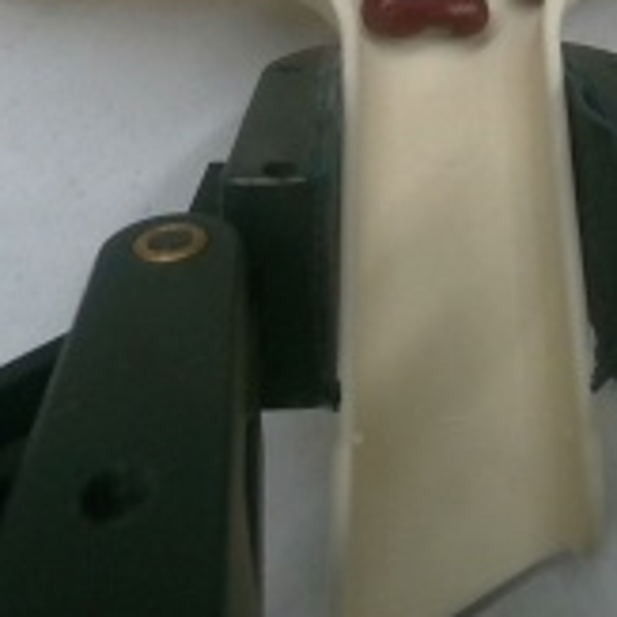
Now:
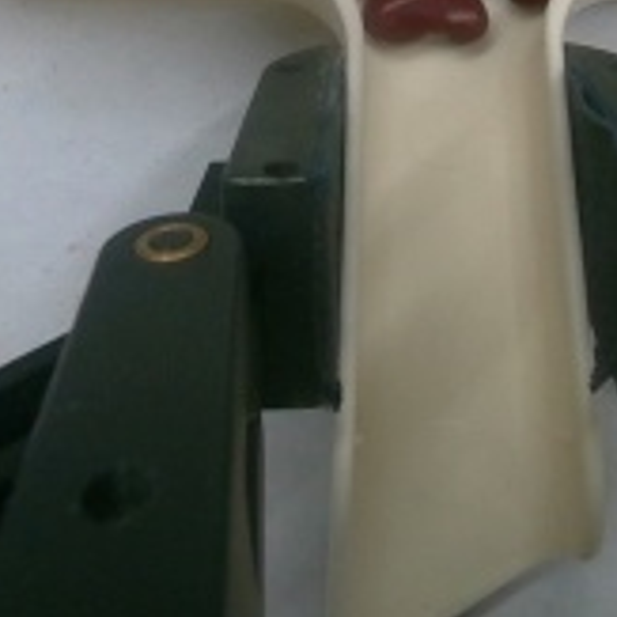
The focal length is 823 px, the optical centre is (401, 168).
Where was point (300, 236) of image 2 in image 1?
on the gripper
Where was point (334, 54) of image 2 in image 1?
on the gripper
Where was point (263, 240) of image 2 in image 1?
on the gripper
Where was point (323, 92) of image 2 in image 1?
on the gripper
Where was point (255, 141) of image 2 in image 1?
on the gripper
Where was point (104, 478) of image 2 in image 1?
on the gripper
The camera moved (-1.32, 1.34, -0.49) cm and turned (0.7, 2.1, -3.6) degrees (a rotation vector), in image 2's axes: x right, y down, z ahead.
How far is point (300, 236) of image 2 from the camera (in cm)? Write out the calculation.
Match in image 1: it moves with the camera, so can't triangulate
Depth ≈ 7.5 cm
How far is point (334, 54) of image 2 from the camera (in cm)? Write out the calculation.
Match in image 1: it moves with the camera, so can't triangulate
Depth ≈ 9.7 cm
